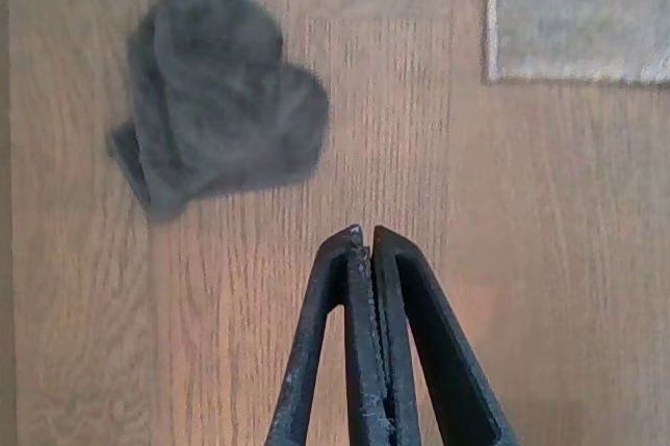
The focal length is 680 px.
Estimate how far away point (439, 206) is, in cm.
57.6
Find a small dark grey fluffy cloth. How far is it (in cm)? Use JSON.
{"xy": [223, 134], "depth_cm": 56.5}
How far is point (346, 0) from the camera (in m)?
0.557
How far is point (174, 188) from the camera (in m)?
0.569
